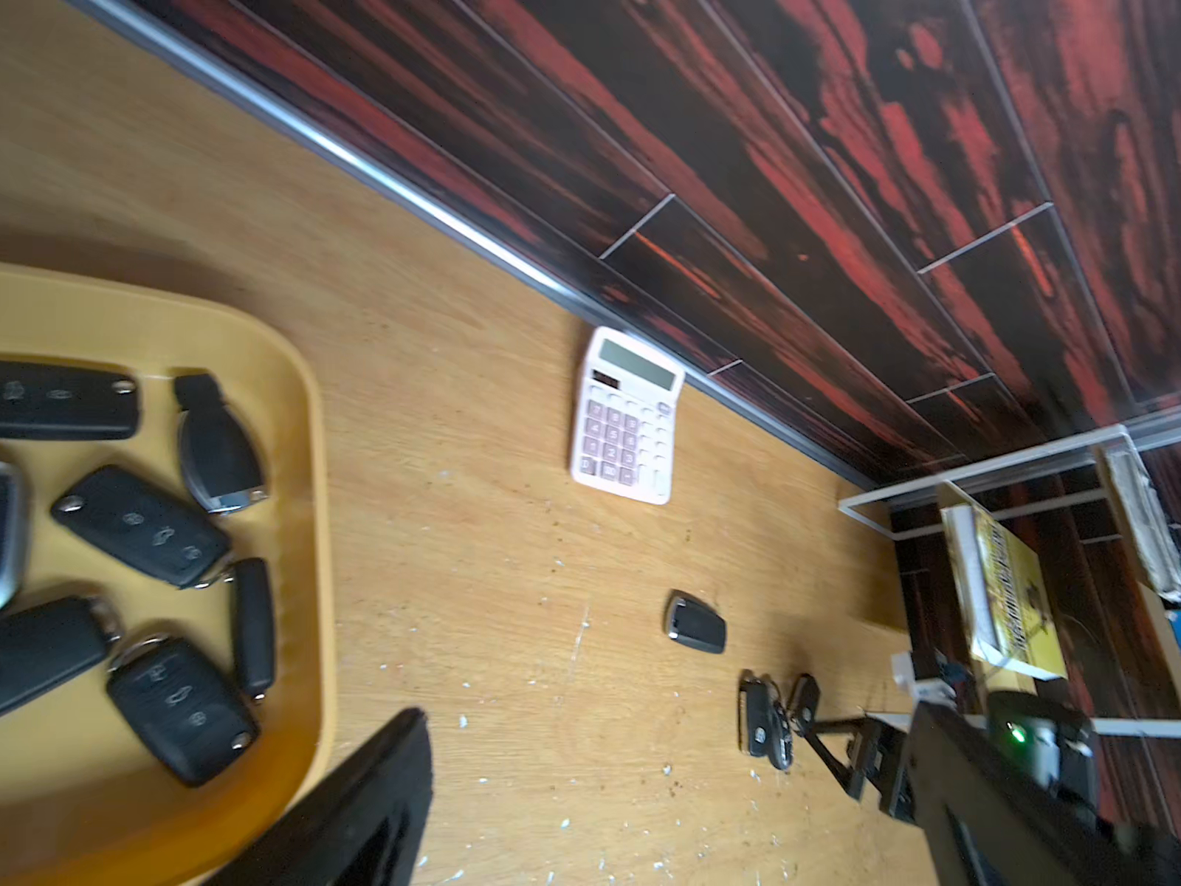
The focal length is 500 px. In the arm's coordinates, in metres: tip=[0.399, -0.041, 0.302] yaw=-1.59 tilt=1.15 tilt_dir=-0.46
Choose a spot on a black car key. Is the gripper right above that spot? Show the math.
Black car key: at (152, 530)
Spot straight below the gripper: (301, 737)
Gap right in the picture ≈ -0.095 m
Gap up in the picture ≈ 0.085 m
Picture right, in the arm's axes = (cos(yaw), sin(yaw)) = (cos(-1.59), sin(-1.59)) = (-0.019, -1.000)
Picture up, in the arm's axes = (-sin(yaw), cos(yaw)) = (1.000, -0.019)
Move = gap right × picture right + gap up × picture up = -0.095 × (-0.019, -1.000) + 0.085 × (1.000, -0.019) = (0.087, 0.093) m
New position = tip + move = (0.399, -0.041) + (0.087, 0.093) = (0.486, 0.052) m
Length of the move = √(0.087² + 0.093²) = 0.127 m
Lined up (within 0.02 m)? 0.127 ≥ 0.02, so no
